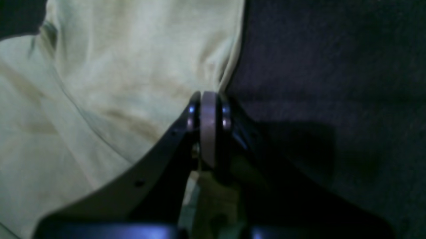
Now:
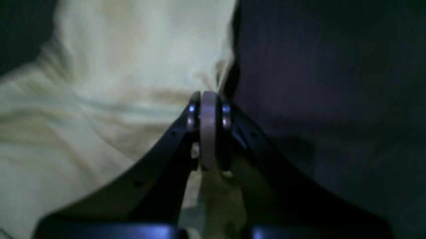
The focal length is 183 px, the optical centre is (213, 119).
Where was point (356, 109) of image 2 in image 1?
[405, 70]
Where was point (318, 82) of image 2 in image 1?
[352, 37]
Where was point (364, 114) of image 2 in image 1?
[417, 75]
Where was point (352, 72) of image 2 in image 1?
[400, 20]
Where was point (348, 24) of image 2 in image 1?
out of view
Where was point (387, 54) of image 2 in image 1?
out of view
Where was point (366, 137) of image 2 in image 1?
[418, 107]
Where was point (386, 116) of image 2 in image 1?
out of view
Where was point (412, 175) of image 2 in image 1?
out of view
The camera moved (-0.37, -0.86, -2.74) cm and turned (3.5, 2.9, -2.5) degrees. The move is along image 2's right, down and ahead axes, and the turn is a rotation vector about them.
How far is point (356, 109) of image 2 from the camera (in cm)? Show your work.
Same point in image 1: (405, 70)
Lens distortion: small
With the camera's turn undone = (405, 70) rotated by (-3.5, -2.9, 2.5) degrees = (386, 92)
Shift in x = 386 - 356 = 30 px
Pixels from centre = 386 - 213 = 173 px
Depth = (focal length * move right - pixels from centre * move ahead) / shift = (183 * (-0.37) - 173 * (-2.74)) / 30 = (-67.71 - (-474.02)) / 30 = 406.31 / 30 = 13.5 cm
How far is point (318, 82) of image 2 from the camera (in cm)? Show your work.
Same point in image 1: (352, 37)
Lens distortion: small
With the camera's turn undone = (352, 37) rotated by (-3.5, -2.9, 2.5) degrees = (338, 58)
Shift in y = 58 - 82 = -24 px
Pixels from centre = 58 - 119 = -61 px
Depth = (focal length * move down - pixels from centre * move ahead) / shift = (183 * (-0.86) - (-61) * (-2.74)) / (-24) = (-157.38 - 167.14) / (-24) = -324.52 / (-24) = 13.5 cm
